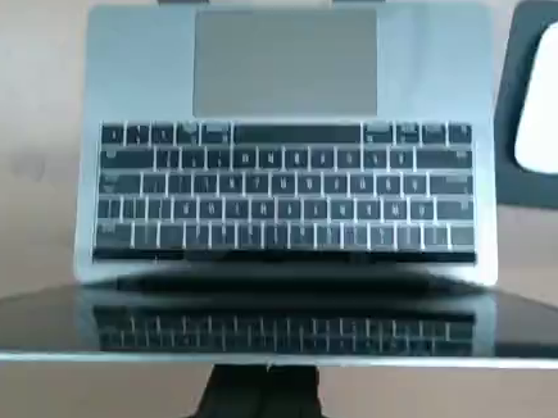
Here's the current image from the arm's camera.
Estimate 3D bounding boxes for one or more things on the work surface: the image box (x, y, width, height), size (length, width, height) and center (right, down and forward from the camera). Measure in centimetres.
- silver laptop: [74, 1, 422, 285], [29.9, 19.1, 9.1], [0.5, -5.5, 37.7] cm

